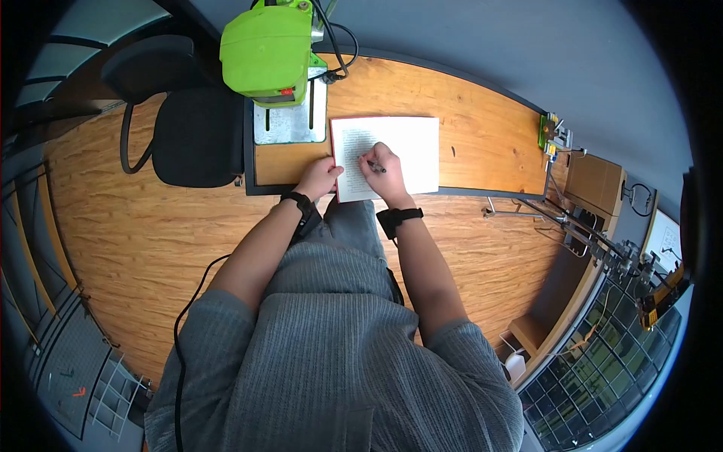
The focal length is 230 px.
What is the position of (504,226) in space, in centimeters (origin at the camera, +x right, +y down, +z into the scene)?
(160.1, 0.2, 195.6)

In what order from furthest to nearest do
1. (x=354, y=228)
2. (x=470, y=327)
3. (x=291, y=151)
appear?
1. (x=354, y=228)
2. (x=291, y=151)
3. (x=470, y=327)

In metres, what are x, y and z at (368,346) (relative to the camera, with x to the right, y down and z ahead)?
(0.028, 0.159, 0.277)

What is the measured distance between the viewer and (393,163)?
1.518 ft

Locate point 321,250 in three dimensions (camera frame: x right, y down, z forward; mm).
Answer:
(-47, 45, 424)

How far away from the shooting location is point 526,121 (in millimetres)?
633

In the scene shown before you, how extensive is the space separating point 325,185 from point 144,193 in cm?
159.5

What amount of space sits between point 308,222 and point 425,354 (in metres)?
0.348

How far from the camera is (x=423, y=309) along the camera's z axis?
389 millimetres

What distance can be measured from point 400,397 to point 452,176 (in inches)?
24.82

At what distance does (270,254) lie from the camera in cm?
36.2

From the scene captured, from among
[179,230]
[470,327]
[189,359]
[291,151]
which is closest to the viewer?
[189,359]

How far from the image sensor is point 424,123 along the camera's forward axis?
0.546 meters

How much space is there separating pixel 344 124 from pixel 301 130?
10.7cm

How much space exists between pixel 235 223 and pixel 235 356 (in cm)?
140.1

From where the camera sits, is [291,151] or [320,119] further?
[291,151]

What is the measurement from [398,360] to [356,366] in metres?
0.051

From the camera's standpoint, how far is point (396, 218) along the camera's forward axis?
1.576 ft

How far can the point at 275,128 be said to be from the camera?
48.6 cm

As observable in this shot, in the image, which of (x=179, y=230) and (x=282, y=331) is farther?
(x=179, y=230)

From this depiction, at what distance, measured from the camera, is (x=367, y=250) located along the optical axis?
551 mm

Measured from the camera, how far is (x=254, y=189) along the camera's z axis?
57.2 cm

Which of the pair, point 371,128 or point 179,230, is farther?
point 179,230
